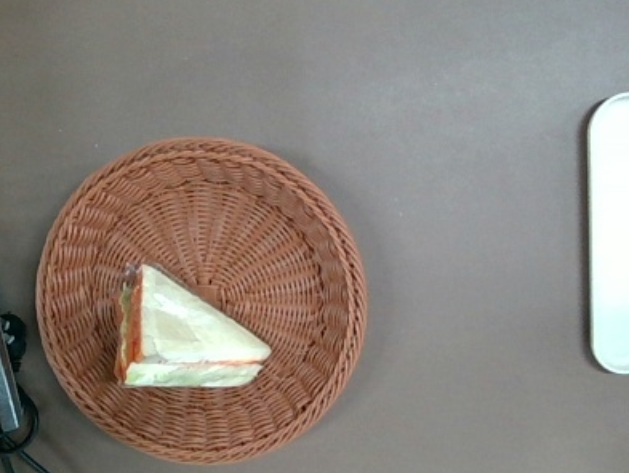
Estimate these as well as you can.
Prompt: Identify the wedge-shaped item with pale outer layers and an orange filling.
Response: a sandwich

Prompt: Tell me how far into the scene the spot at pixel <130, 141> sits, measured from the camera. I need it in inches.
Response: 23 inches

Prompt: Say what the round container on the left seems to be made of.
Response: woven wicker

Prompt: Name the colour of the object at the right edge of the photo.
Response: white

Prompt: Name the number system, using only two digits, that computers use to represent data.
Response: binary

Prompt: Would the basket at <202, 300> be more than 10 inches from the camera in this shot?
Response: yes

